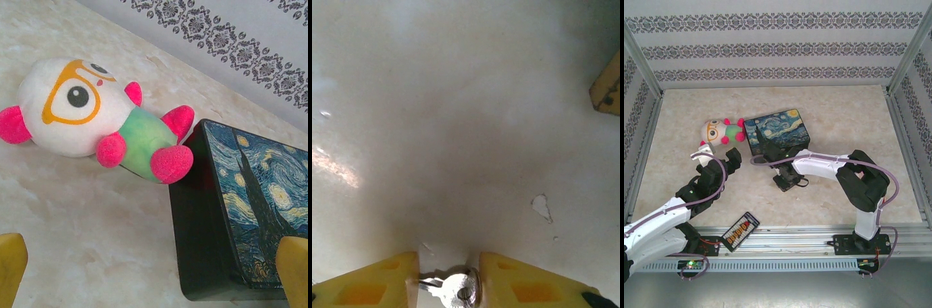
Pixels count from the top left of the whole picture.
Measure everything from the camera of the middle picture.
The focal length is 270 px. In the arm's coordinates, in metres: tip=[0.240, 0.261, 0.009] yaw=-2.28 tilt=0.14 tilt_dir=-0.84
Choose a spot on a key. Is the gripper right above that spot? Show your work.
Key: pixel (460, 289)
Where the gripper would land: (449, 262)
Offset right in the picture ≈ 0.003 m
Offset up in the picture ≈ -0.010 m
Picture right, in the arm's axes = (cos(yaw), sin(yaw)) = (cos(-2.28), sin(-2.28)) = (-0.651, -0.759)
Picture up, in the arm's axes = (-sin(yaw), cos(yaw)) = (0.759, -0.651)
Move = offset right × picture right + offset up × picture up = 0.003 × (-0.651, -0.759) + (-0.010) × (0.759, -0.651) = (-0.010, 0.004) m
New position = tip + move = (0.240, 0.261) + (-0.010, 0.004) = (0.230, 0.265) m
Distance to move = √((-0.010)² + 0.004²) = 0.011 m
Lined up (within 0.02 m)? 0.011 < 0.02, so yes
